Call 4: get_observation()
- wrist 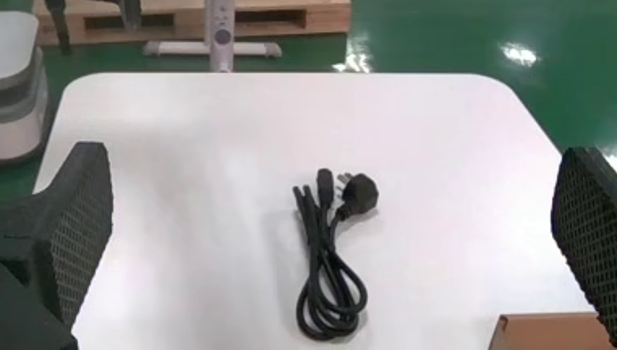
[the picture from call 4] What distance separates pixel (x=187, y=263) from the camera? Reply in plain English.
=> Roughly 63.6 cm.
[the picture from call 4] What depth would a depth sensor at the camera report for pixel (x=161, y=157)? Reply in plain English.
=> Around 75.4 cm.
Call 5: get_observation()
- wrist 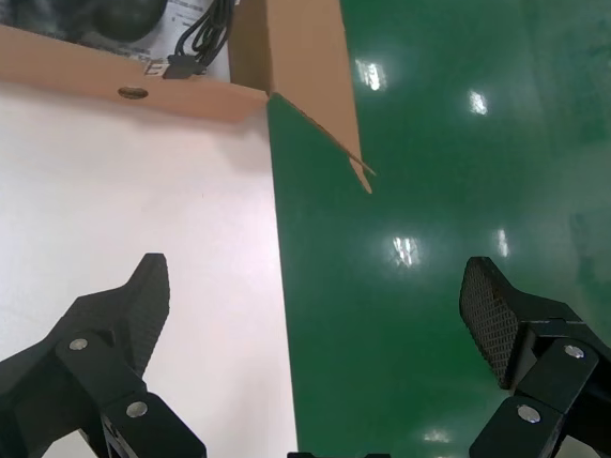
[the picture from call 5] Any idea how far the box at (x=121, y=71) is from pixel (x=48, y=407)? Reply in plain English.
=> Looks like 21.9 cm.
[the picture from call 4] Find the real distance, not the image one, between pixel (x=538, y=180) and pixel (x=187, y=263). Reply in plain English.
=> It comes to 36.7 cm.
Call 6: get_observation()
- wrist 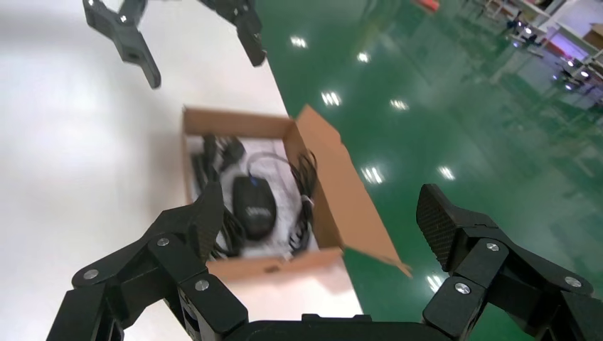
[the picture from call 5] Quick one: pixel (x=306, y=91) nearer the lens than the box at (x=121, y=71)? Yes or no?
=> no
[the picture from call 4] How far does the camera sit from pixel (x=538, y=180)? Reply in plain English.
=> Roughly 73.5 cm.
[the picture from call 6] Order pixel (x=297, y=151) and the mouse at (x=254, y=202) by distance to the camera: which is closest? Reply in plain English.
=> The mouse at (x=254, y=202) is closer.
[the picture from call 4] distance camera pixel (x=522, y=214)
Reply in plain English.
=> 69.4 cm from the camera.
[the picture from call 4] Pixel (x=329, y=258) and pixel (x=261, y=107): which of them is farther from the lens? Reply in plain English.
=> Farther: pixel (x=261, y=107)
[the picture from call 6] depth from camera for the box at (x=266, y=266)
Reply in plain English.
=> Looks like 34.0 cm.
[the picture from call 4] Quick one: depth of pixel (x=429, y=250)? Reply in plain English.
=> The depth is 65.4 cm.
